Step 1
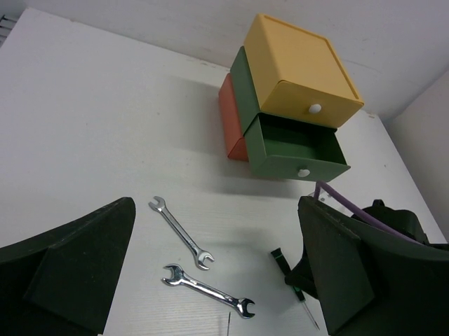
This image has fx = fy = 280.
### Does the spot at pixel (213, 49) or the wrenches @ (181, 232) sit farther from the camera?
The spot at pixel (213, 49)

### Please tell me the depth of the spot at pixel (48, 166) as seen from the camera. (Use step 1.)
About 0.427 m

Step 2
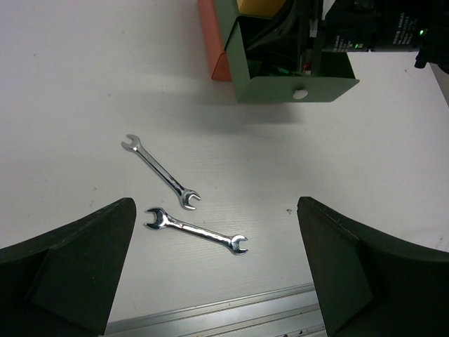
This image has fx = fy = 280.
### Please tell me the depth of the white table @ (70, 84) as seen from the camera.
About 0.417 m

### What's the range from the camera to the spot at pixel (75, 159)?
About 0.382 m

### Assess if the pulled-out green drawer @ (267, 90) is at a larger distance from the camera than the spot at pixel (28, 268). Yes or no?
Yes

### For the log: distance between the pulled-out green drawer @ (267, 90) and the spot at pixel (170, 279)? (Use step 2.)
About 0.293 m

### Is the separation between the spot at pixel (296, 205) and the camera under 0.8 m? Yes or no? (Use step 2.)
Yes

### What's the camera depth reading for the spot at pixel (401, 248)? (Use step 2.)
About 0.076 m

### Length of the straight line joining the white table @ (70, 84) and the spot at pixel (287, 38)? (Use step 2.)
About 0.327 m

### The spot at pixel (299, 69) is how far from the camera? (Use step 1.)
About 0.460 m

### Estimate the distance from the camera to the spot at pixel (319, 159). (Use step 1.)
About 0.582 m

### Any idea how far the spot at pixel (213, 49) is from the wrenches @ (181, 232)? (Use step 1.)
About 0.526 m

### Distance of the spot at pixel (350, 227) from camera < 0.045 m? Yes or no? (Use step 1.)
No

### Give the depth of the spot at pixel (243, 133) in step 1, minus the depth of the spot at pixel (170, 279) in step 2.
0.155 m

